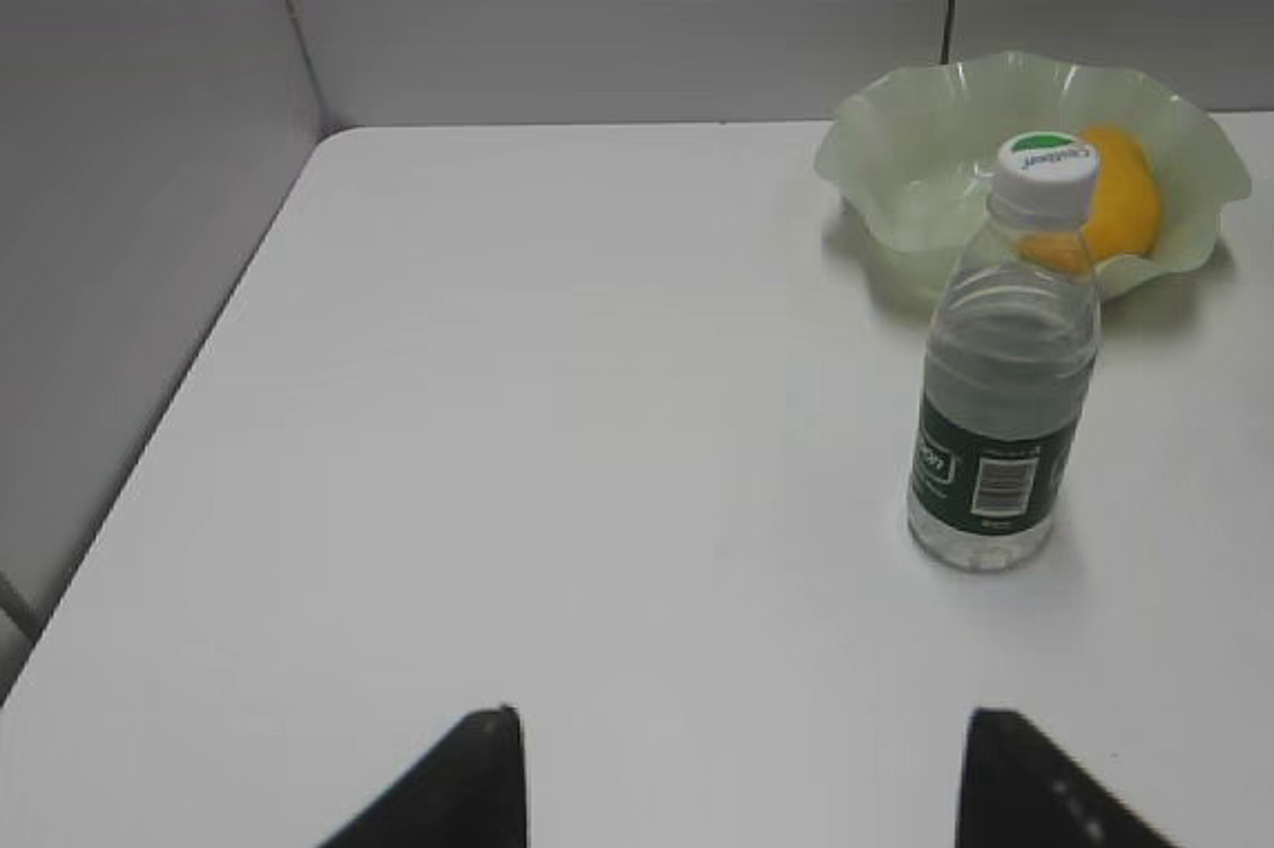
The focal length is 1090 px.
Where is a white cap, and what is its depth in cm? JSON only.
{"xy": [1043, 184], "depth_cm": 33.6}
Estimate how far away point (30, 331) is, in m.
0.430
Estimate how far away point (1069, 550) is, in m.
0.446
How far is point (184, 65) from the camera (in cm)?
53.7
